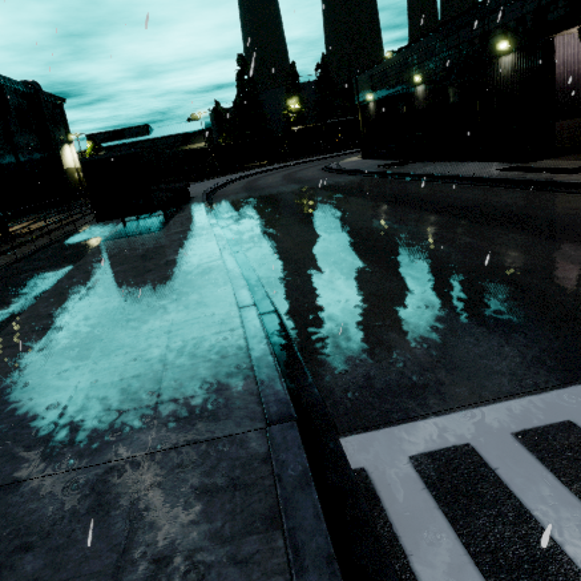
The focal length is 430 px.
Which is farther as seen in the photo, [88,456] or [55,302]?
[55,302]

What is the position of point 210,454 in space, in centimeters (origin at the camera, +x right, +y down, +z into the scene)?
(-81, 161, 438)

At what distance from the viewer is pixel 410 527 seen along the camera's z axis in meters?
3.67

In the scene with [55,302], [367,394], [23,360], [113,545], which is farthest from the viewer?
[55,302]

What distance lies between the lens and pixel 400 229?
13072mm

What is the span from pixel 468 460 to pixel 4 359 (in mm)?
7460

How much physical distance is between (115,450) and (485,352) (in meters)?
4.71

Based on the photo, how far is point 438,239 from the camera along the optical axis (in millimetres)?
11333

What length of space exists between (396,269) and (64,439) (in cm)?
718

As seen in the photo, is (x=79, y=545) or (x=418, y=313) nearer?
(x=79, y=545)

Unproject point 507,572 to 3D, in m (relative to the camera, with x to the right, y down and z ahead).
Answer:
(1.48, 1.93, 3.25)

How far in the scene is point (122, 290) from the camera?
10459 millimetres

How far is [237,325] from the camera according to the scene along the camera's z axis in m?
7.32

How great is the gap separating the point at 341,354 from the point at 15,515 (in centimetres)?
423

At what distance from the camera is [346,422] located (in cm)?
497

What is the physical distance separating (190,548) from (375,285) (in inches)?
251

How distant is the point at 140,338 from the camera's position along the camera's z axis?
7.40 m

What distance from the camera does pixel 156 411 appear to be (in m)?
5.20

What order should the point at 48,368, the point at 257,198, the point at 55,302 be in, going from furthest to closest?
the point at 257,198
the point at 55,302
the point at 48,368

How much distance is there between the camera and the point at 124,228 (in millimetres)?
21783

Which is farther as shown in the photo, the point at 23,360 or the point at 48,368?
the point at 23,360

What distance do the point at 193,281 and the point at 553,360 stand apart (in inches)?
292

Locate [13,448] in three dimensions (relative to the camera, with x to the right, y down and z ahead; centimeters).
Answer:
(-320, 180, 489)
